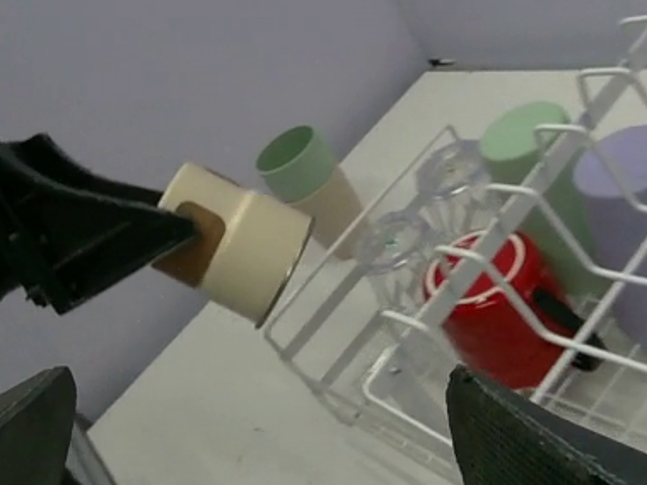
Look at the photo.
### If I jog the gripper right, will it be heading toward the glossy black handle seen at column 552, row 306?
A. Yes
B. No
A.

### Could the fingertips reach the red mug seen at column 495, row 340 only by traveling more than 50 cm in a straight line?
A. Yes
B. No
B.

### Would 30 cm of travel straight ahead put the fingertips short of the glossy black handle seen at column 552, row 306?
A. No
B. Yes
A.

